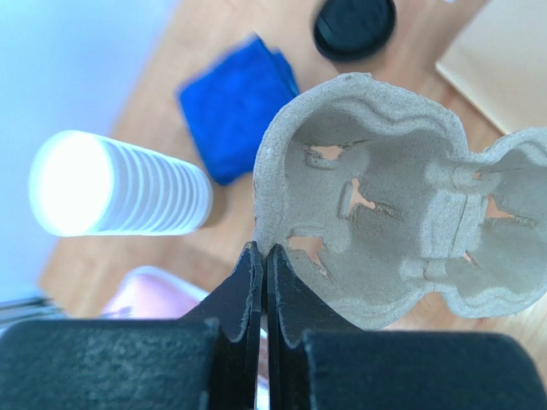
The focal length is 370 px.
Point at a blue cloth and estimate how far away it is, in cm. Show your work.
Location: (233, 100)
Edges: (195, 142), (293, 76)
Size in pixels = √((293 − 195)² + (142 − 76)²) = 118 px
True size ≈ 16.0 cm
Depth = focal length × true size / size in pixels = 370 × 16.0 / 118 = 50.2 cm
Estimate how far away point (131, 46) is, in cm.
56.2
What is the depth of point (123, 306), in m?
0.394
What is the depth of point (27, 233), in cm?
57.7
